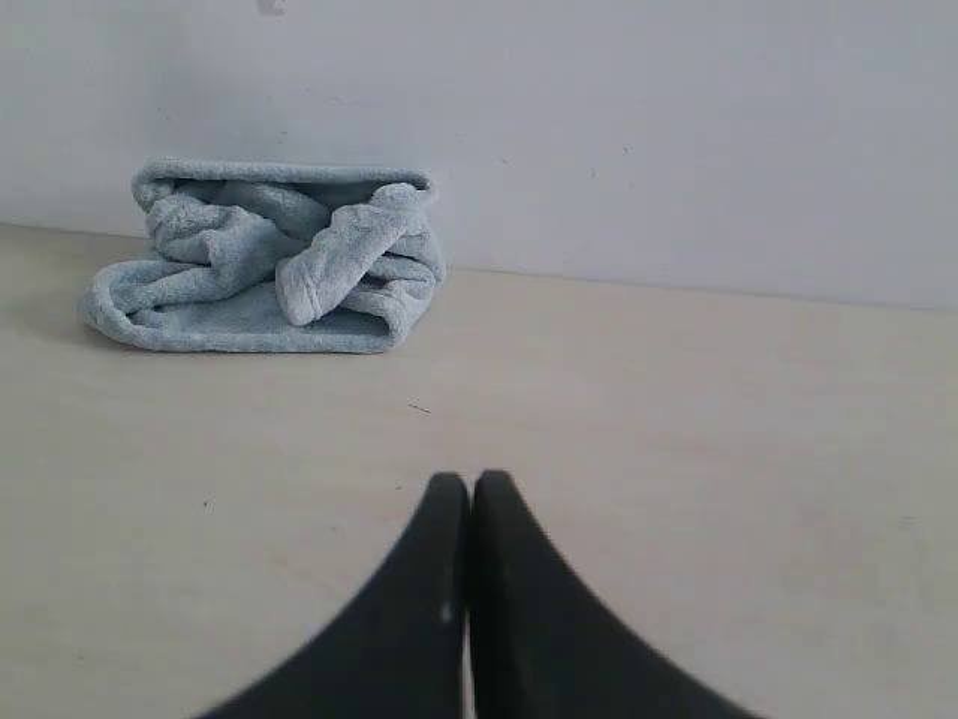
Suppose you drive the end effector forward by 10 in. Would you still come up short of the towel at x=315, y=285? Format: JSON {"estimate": true}
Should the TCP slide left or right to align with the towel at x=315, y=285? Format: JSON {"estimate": "left"}
